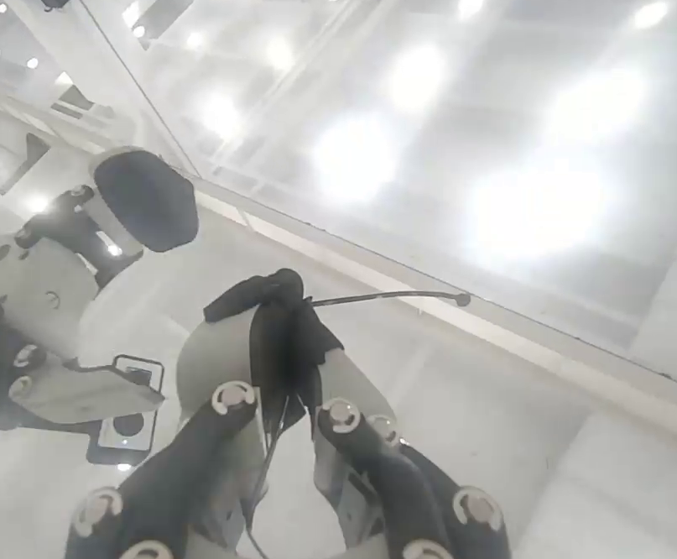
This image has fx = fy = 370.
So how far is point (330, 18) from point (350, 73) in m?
1.0
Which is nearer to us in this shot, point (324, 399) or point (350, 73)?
point (324, 399)
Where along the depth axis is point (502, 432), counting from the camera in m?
3.5
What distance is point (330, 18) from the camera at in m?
5.2
